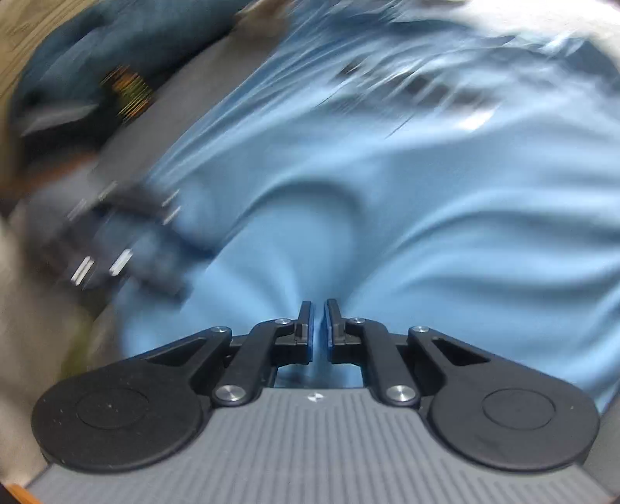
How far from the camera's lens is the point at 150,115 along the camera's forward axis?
46.2 cm

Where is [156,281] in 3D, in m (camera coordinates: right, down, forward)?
(-0.106, 0.029, 0.170)

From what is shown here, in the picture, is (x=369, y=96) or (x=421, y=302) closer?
(x=421, y=302)

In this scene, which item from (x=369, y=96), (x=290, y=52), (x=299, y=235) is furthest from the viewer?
(x=290, y=52)

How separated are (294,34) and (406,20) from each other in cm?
16.6

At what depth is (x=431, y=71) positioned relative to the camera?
0.656 feet

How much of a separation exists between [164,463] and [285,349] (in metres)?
0.056

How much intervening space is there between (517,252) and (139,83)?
790mm

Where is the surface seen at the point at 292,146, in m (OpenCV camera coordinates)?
(-0.017, -0.073, 0.218)

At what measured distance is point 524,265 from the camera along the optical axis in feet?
0.355

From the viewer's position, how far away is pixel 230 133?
0.889 feet

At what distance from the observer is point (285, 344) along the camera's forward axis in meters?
0.086

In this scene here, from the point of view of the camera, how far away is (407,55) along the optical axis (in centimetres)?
22.7

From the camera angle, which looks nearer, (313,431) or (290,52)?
(313,431)

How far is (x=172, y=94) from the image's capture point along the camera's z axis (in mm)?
468

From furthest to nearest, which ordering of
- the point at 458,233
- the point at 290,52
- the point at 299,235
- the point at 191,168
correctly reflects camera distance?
the point at 290,52 > the point at 191,168 > the point at 299,235 > the point at 458,233

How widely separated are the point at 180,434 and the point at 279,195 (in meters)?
0.170

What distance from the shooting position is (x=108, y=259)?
0.485 ft

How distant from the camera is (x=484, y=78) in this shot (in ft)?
0.566

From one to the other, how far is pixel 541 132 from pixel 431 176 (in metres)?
0.086

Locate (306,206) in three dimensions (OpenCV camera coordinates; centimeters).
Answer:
(-0.5, -2.1, 18.4)

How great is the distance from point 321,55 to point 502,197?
0.890 feet

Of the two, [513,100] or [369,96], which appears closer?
[513,100]
